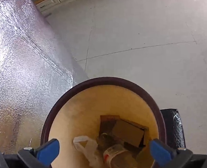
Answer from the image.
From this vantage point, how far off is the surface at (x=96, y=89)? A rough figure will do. 30 cm
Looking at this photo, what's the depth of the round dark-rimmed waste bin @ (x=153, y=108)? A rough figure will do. 25 cm
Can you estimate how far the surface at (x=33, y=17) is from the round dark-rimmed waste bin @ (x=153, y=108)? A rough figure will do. 43 cm
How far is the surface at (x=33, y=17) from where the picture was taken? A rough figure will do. 42 cm
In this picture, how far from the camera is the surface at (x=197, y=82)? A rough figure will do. 74 cm
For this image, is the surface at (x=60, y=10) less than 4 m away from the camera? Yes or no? yes
